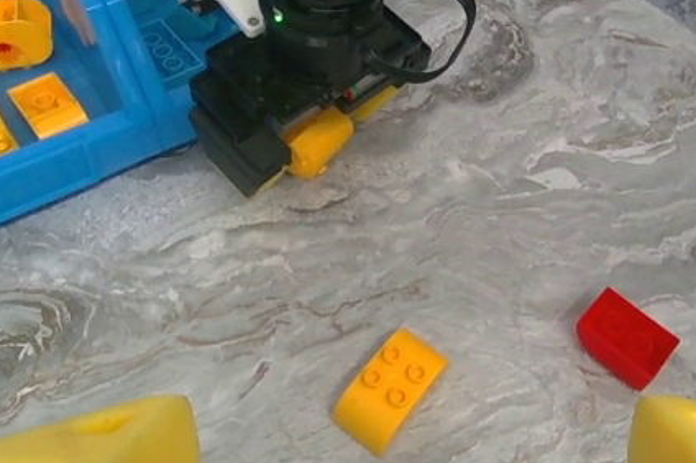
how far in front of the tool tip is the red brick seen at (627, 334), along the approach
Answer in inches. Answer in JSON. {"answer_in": 8.4}
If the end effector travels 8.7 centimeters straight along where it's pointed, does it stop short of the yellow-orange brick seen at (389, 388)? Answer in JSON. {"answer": true}
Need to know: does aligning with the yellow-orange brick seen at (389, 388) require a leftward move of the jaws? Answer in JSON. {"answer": true}
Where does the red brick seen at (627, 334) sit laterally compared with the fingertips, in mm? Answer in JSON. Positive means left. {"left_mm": -118}
